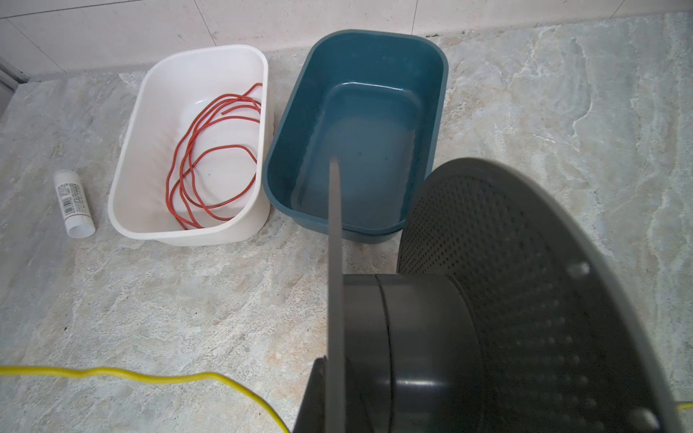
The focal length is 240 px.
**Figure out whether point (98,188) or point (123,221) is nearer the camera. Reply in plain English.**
Point (123,221) is nearer.

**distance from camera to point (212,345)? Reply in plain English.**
Roughly 261 mm.

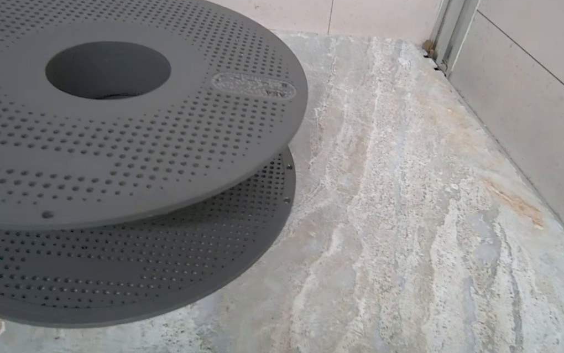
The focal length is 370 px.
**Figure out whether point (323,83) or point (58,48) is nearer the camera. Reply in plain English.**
Point (58,48) is nearer.

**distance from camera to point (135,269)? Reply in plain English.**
Roughly 201 mm.

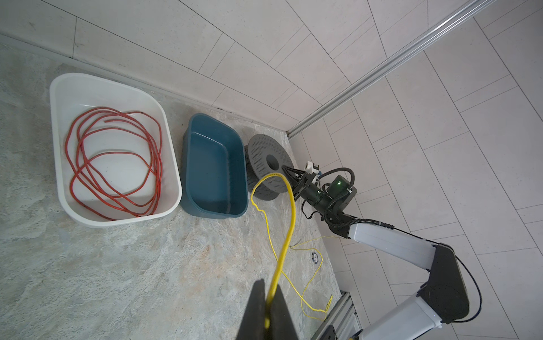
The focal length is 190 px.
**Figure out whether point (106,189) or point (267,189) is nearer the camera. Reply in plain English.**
Point (106,189) is nearer.

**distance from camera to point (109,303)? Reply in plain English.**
Roughly 286 mm.

